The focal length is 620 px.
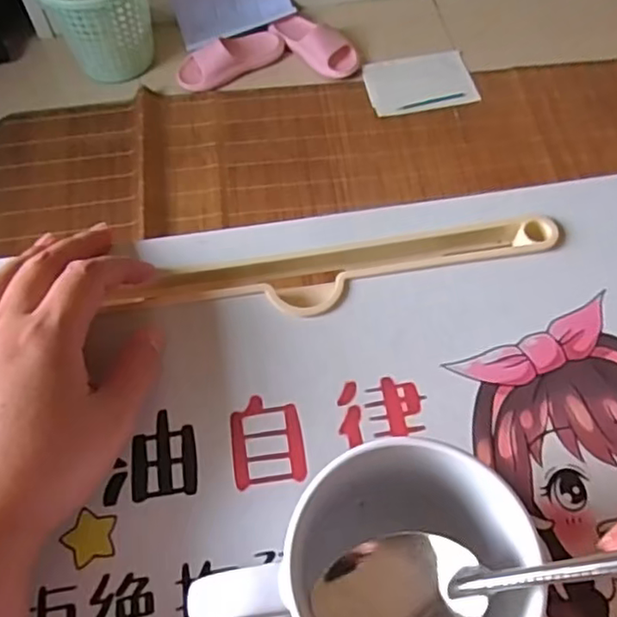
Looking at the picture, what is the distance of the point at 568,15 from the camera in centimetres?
181.2

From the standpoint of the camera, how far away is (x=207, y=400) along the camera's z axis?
316mm

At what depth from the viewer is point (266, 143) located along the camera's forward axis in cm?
148.6

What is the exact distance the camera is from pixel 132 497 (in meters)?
0.29

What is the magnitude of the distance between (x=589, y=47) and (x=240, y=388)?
1.95 meters

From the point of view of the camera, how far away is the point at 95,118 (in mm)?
1529

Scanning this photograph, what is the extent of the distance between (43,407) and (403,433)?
0.545ft

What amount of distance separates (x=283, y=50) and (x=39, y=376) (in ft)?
5.06

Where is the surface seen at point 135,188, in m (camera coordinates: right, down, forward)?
(-0.384, -0.267, 1.376)

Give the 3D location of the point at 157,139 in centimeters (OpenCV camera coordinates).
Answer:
(-35.9, -40.2, 146.8)

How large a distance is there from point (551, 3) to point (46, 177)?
4.844ft

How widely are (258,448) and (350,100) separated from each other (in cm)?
139.4

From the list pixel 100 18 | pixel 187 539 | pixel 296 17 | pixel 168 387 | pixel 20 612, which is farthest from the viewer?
pixel 296 17

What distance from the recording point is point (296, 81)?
1.60 metres

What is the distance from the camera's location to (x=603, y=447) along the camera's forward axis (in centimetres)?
30.2

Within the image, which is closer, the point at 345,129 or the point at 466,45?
the point at 345,129

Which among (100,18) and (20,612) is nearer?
(20,612)

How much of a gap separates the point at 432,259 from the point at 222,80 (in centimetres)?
136.2

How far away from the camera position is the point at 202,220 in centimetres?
135.7

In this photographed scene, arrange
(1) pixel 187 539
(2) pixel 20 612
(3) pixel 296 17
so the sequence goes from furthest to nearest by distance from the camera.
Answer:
(3) pixel 296 17, (1) pixel 187 539, (2) pixel 20 612

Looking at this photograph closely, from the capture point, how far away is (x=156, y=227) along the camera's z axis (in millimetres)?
1345

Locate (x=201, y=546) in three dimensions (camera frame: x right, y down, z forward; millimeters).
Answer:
(-49, 110, 285)

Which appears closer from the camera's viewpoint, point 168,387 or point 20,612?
point 20,612
